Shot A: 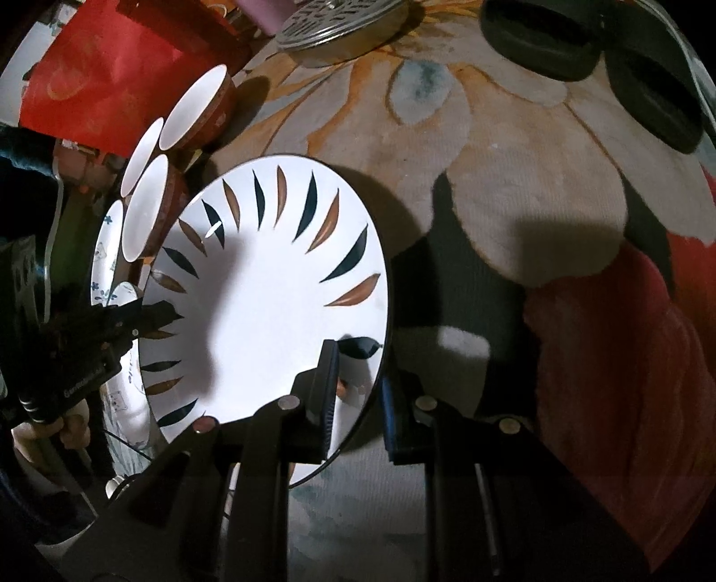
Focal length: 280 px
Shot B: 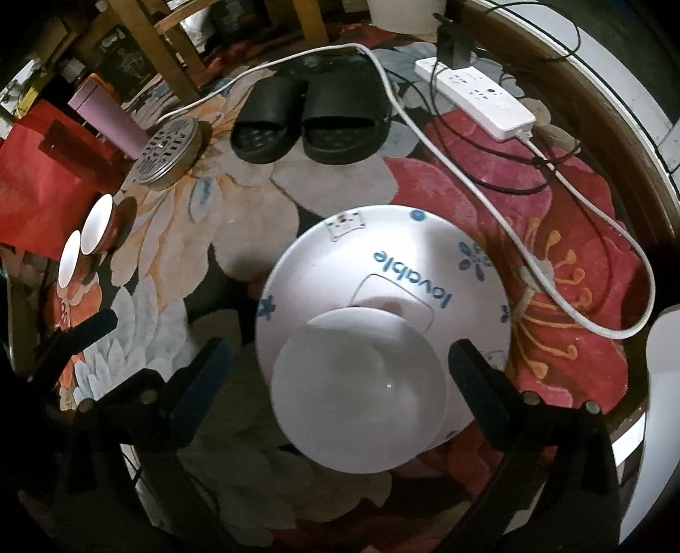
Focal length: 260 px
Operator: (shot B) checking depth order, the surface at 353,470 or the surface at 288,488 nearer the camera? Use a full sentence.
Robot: Between the surface at 288,488 and the surface at 353,470, the nearer to the camera turns out to be the surface at 353,470.
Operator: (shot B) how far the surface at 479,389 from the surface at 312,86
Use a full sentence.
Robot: From the surface at 479,389 to the surface at 312,86 it is 34.2 cm.
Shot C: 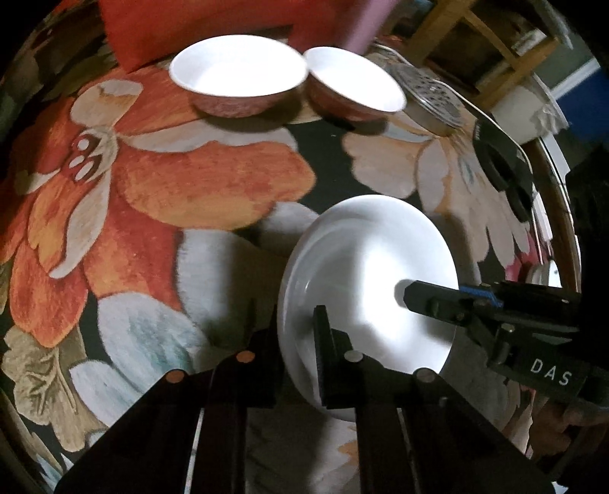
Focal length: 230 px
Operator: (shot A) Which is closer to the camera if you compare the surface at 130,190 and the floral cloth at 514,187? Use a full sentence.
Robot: The nearer to the camera, of the surface at 130,190 and the floral cloth at 514,187, is the floral cloth at 514,187.
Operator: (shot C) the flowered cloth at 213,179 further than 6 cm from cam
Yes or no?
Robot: Yes.
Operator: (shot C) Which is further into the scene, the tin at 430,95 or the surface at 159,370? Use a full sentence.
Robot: When the tin at 430,95 and the surface at 159,370 are compared by camera distance, the farther is the tin at 430,95.
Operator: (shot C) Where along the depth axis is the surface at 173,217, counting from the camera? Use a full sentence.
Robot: The distance from the camera to the surface at 173,217 is 14.6 cm.
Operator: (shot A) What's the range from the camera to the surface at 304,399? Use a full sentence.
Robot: The surface at 304,399 is at a depth of 8.4 cm.
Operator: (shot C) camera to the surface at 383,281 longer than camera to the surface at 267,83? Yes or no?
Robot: No.
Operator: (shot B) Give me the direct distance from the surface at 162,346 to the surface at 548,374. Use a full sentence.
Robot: A string stretched from the surface at 162,346 to the surface at 548,374 would measure 43.3 cm.
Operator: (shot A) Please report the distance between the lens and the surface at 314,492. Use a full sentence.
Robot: The camera sees the surface at 314,492 at a depth of 14.1 cm.
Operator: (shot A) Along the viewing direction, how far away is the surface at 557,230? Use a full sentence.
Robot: By my estimate, the surface at 557,230 is 10.9 cm from the camera.
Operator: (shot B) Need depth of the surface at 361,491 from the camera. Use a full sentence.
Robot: By my estimate, the surface at 361,491 is 18.2 cm from the camera.
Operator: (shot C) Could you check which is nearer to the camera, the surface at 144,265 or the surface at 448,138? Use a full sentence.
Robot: Of the surface at 144,265 and the surface at 448,138, nearest the camera position is the surface at 144,265.
